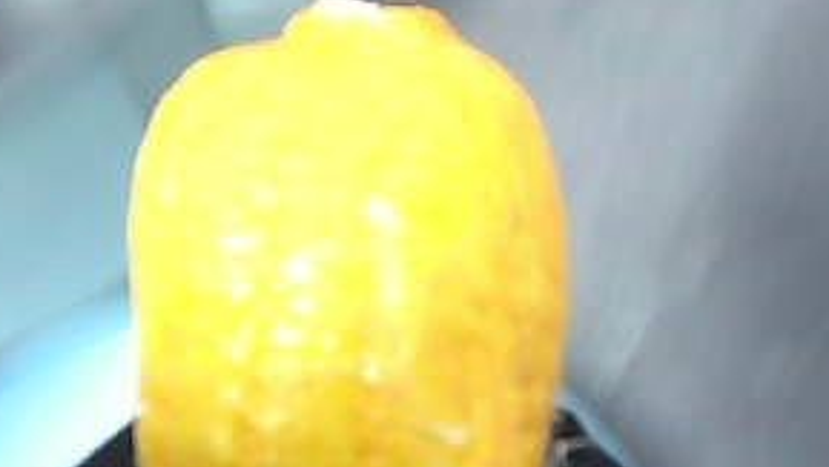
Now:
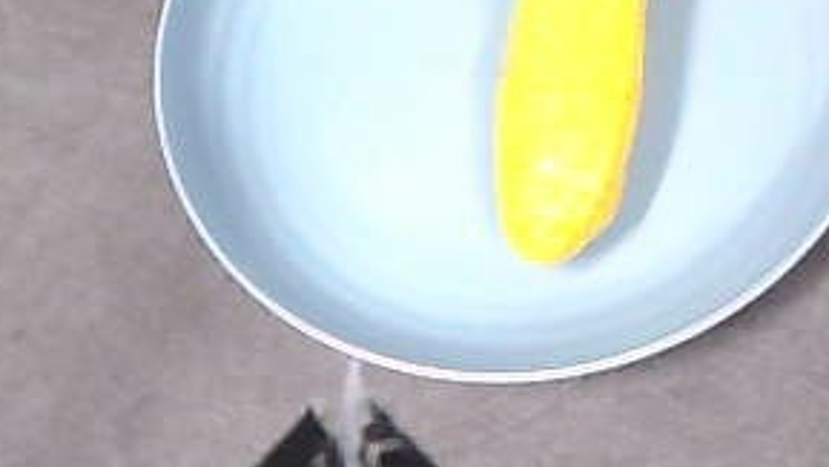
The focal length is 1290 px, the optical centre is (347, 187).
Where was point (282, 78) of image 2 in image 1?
out of view
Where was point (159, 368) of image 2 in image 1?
out of view
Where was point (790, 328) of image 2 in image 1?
out of view
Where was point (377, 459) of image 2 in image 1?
on the gripper
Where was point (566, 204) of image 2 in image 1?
out of view
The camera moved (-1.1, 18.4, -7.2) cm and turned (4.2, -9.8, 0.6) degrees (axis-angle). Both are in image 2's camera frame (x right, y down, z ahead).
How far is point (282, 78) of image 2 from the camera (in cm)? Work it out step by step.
In image 1: out of view, so can't triangulate
Depth ≈ 38.2 cm
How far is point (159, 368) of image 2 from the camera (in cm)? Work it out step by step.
In image 1: out of view, so can't triangulate
Depth ≈ 36.1 cm
